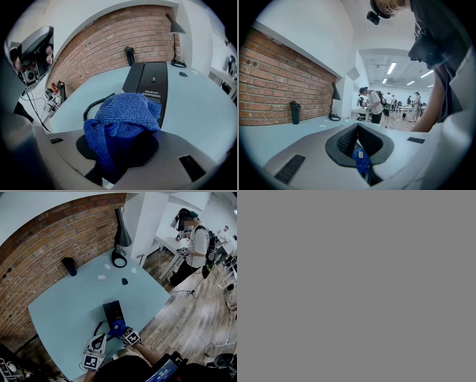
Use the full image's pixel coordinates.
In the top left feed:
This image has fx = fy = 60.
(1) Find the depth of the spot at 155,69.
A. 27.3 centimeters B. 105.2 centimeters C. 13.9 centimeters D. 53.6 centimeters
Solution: C
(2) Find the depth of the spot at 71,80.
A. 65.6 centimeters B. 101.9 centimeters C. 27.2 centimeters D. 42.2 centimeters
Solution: B
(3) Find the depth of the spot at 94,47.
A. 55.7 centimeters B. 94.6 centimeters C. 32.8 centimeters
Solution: A
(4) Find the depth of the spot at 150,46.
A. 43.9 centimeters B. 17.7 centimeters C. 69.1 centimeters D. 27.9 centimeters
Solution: A
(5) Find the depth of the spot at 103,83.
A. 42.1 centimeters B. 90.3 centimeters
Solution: A
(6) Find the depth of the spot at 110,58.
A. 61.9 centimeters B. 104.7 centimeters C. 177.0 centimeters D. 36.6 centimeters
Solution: A
